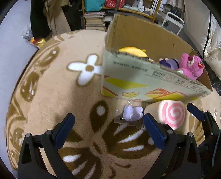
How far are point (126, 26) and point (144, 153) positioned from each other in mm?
278

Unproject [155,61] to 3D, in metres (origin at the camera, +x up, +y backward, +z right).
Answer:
(0.088, -0.223, 0.141)

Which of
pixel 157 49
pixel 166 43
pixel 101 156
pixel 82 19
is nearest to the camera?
pixel 101 156

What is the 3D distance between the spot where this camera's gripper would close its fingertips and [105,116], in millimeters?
26

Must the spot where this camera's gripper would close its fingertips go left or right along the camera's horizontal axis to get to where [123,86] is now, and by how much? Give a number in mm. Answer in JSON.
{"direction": "right", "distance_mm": 20}

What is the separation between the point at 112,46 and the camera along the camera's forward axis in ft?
0.681

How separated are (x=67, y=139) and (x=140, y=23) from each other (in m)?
0.280

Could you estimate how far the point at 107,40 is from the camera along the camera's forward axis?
7.0 centimetres

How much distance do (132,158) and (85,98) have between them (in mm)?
156

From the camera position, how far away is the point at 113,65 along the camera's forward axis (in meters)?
0.081

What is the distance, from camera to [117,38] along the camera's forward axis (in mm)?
184

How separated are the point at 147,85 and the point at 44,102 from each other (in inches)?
7.96

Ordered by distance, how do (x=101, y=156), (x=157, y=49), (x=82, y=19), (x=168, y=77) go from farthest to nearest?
(x=82, y=19)
(x=157, y=49)
(x=101, y=156)
(x=168, y=77)

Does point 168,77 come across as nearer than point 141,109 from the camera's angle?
Yes

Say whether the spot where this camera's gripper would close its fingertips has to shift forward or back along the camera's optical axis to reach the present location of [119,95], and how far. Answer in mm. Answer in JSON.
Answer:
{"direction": "forward", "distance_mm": 21}

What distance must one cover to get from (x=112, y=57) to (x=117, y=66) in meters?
0.012

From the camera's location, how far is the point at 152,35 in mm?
155

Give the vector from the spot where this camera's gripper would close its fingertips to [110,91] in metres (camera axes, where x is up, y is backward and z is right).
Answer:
(0.033, -0.008, 0.002)

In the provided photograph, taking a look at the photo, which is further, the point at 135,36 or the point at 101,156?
the point at 135,36

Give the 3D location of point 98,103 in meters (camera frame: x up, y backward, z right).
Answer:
(-0.026, -0.157, -0.021)

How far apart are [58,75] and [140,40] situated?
0.725ft

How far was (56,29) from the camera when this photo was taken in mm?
592

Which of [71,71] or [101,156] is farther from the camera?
[71,71]

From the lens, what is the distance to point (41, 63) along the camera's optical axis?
195 millimetres

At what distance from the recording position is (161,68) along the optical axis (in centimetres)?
6.9

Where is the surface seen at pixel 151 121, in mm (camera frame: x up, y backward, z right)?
(-38, -86, 50)

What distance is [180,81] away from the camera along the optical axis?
3.09 inches
